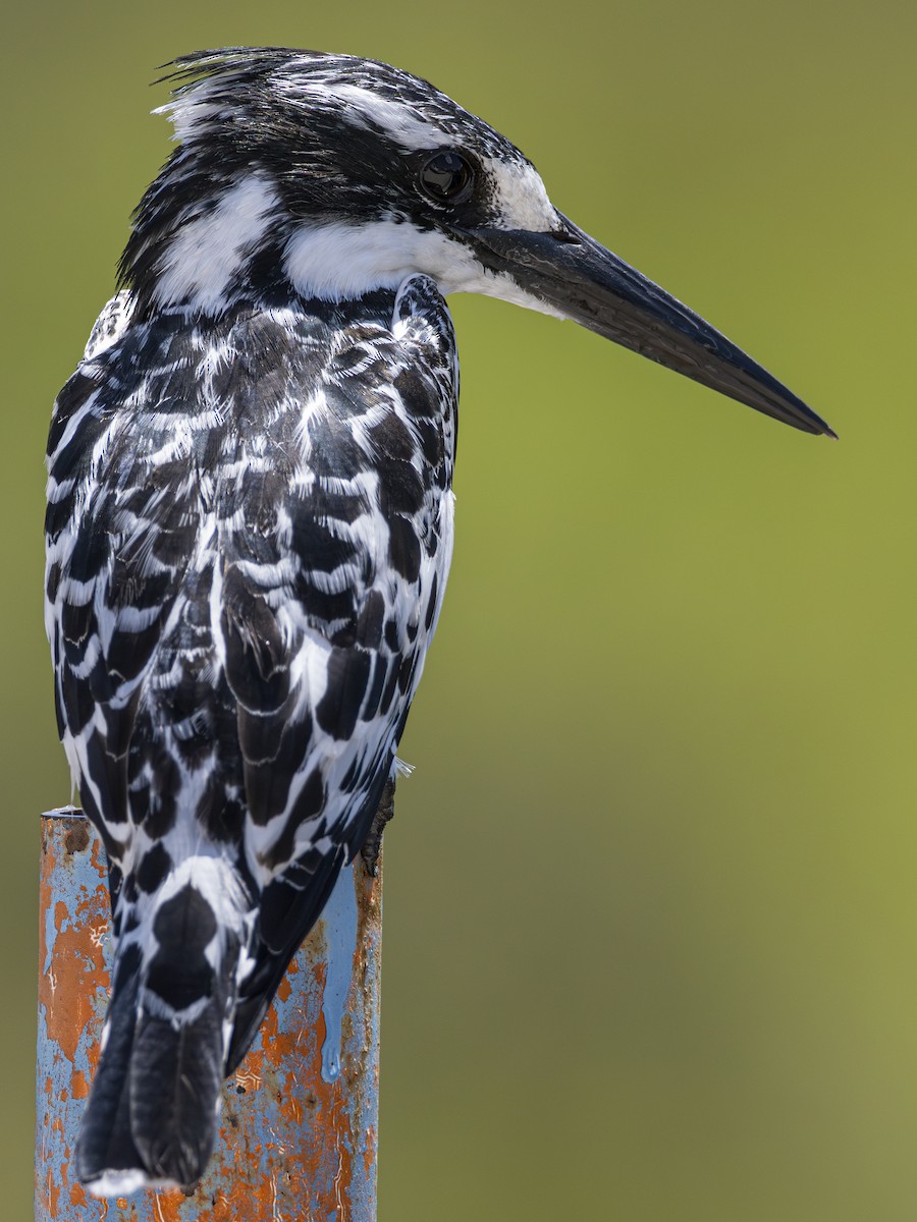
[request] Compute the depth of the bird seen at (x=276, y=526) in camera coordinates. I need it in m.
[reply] 0.337 metres.
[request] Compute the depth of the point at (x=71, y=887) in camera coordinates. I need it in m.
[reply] 0.331 metres.
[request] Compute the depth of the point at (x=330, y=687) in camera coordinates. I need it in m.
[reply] 0.331 metres.
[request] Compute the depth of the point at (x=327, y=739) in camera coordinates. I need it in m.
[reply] 0.330 metres.
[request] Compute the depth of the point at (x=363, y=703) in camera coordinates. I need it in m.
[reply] 0.337 metres.
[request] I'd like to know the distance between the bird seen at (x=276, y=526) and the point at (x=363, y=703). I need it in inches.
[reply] About 1.2 inches.
